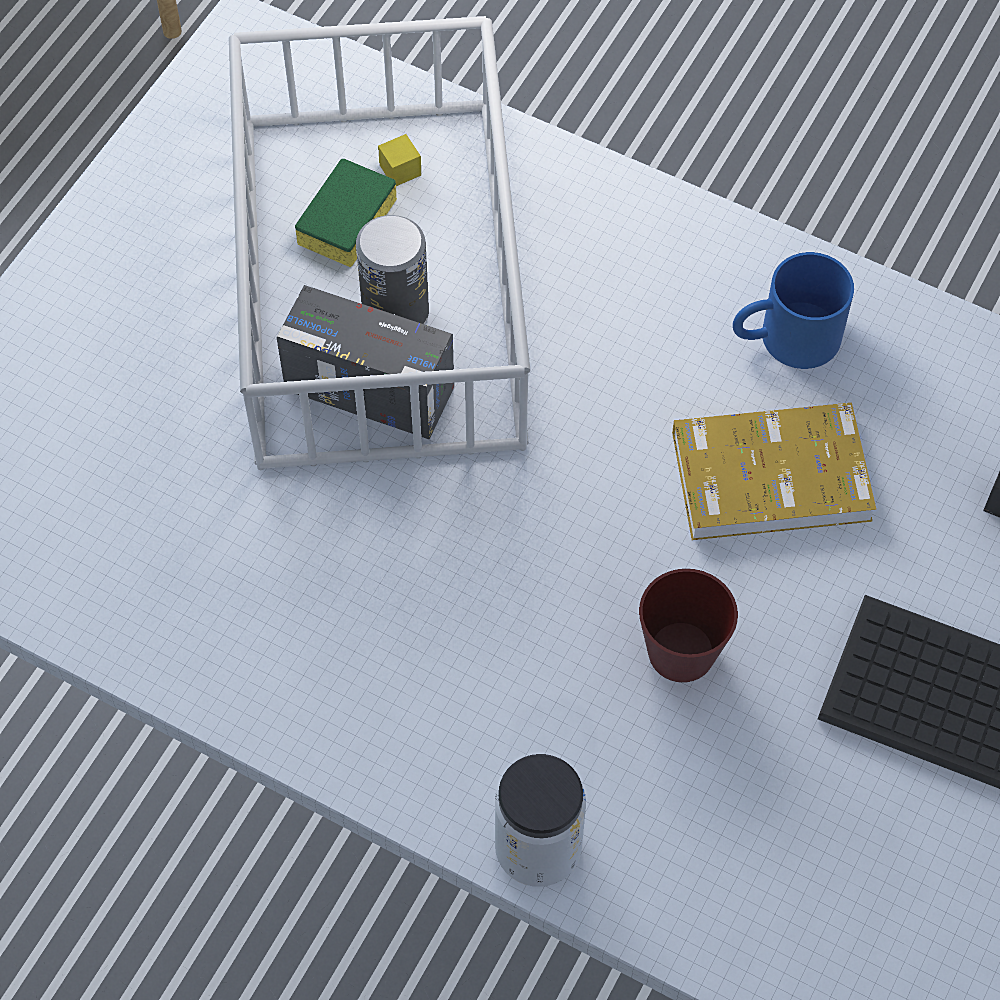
How far into the scene is the box near (x=365, y=350), counting from the camera? Use a full sentence.
Answer: The range from the camera to the box near (x=365, y=350) is 6.6 feet.
How far into the scene is the jar near (x=539, y=820), counting from the camera? Use a full sentence.
Answer: The range from the camera to the jar near (x=539, y=820) is 5.7 feet.
How far into the scene is the can near (x=393, y=267), counting from the camera? Use a full sentence.
Answer: The range from the camera to the can near (x=393, y=267) is 6.6 feet.
How far into the scene is point (x=906, y=583), counting from the camera? Use a full sentence.
Answer: The range from the camera to point (x=906, y=583) is 6.5 feet.
